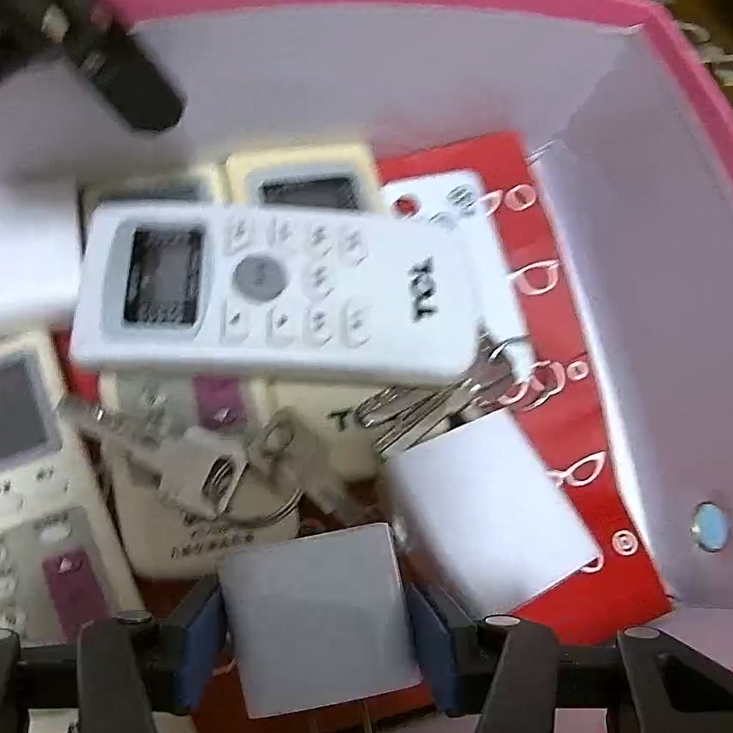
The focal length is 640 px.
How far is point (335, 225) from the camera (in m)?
0.195
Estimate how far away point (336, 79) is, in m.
0.180
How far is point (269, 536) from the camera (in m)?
0.184
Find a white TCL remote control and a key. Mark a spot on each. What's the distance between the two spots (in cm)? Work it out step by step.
White TCL remote control: at (182, 288), depth ≈ 18.1 cm
Key: at (201, 465), depth ≈ 18.1 cm
Difference across the image ≈ 5.2 cm
Depth difference = 18.1 - 18.1 = 0.0 cm
Straight-line distance = sqrt(difference across the image^2 + depth difference^2) = sqrt(5.2^2 + 0.0^2) = 5.2 cm
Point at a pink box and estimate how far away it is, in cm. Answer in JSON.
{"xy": [704, 319], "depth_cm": 18.6}
